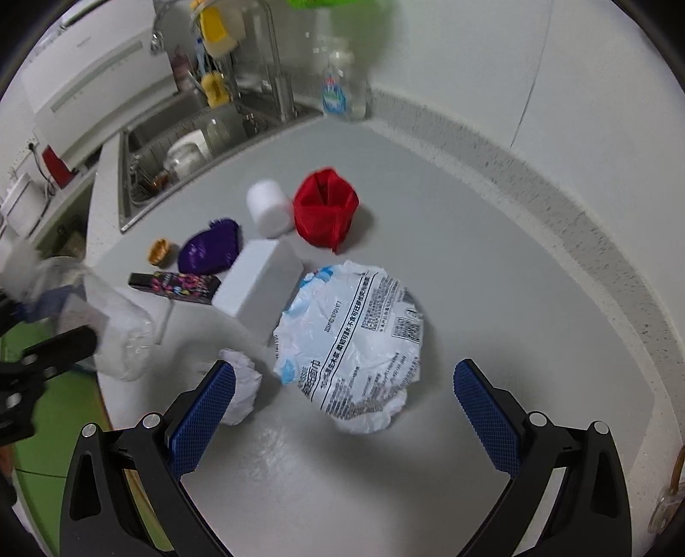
the purple bag at x=210, y=249 or the black tube at x=176, y=285 in front: the black tube
the red bag at x=326, y=210 camera range: 213 mm
distance camera to the white box at x=261, y=283: 186 mm
